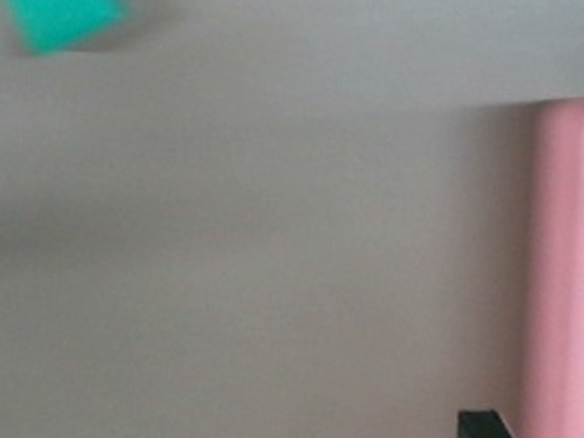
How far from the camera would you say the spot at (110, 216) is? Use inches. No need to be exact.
20 inches
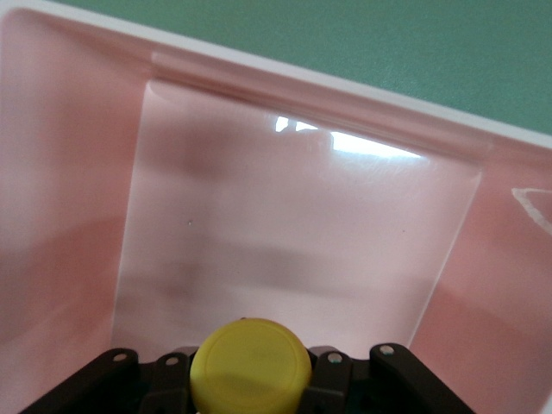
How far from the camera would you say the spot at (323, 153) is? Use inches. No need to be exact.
8 inches
